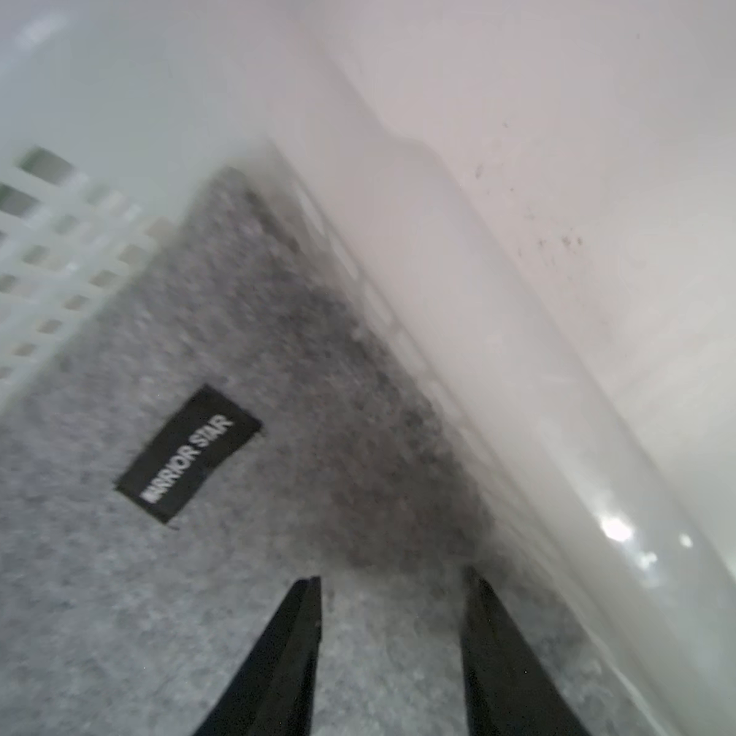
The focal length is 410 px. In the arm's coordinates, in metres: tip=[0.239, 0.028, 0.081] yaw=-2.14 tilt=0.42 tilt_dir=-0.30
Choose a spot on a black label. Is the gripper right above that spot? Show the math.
Black label: pixel (187, 453)
Going straight down, the gripper lands at: (396, 549)
Error right in the picture ≈ -0.059 m
Error up in the picture ≈ 0.025 m
Picture right, in the arm's axes = (cos(yaw), sin(yaw)) = (cos(-2.14), sin(-2.14)) = (-0.539, -0.842)
Picture up, in the arm's axes = (-sin(yaw), cos(yaw)) = (0.842, -0.539)
Move = error right * picture right + error up * picture up = -0.059 * (-0.539, -0.842) + 0.025 * (0.842, -0.539) = (0.053, 0.036) m
Goal = tip + move = (0.239, 0.028) + (0.053, 0.036) = (0.292, 0.064) m
Distance to move = sqrt(0.053^2 + 0.036^2) = 0.064 m
Lined up (within 0.02 m)? 0.064 >= 0.02, so no
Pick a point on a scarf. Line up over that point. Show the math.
Scarf: pixel (51, 574)
Going straight down, the gripper lands at: (396, 549)
Error right in the picture ≈ -0.100 m
Error up in the picture ≈ -0.008 m
Picture right, in the arm's axes = (cos(yaw), sin(yaw)) = (cos(-2.14), sin(-2.14)) = (-0.539, -0.842)
Picture up, in the arm's axes = (-sin(yaw), cos(yaw)) = (0.842, -0.539)
Move = error right * picture right + error up * picture up = -0.100 * (-0.539, -0.842) + (-0.008) * (0.842, -0.539) = (0.047, 0.089) m
Goal = tip + move = (0.239, 0.028) + (0.047, 0.089) = (0.286, 0.117) m
Distance to move = sqrt(0.047^2 + 0.089^2) = 0.101 m
Lined up already (within 0.02 m)? 0.101 >= 0.02, so no
